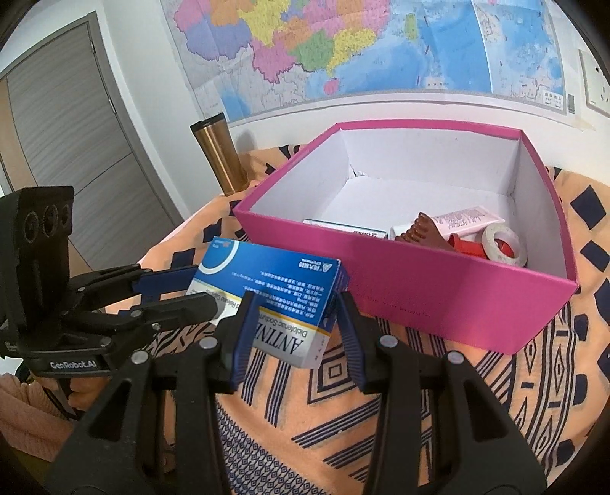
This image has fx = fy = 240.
Farther one, the surface at x=228, y=166 or the surface at x=270, y=208?
the surface at x=228, y=166
Which is nearer to us in this shot, the surface at x=198, y=419 or the surface at x=255, y=182?
the surface at x=198, y=419
Find the distance between the surface at x=410, y=267 and the camera.
13.3 cm
Calculate the distance from the surface at x=390, y=286 to the surface at x=228, y=166.
45.9 cm
Is the surface at x=413, y=58 or is the surface at x=390, y=286 the farther one from the camera?
the surface at x=413, y=58
how far between the surface at x=198, y=419 and the surface at x=255, y=182
55.3 cm
Distance between the surface at x=270, y=208 and the surface at x=413, y=58 please
30.5 cm
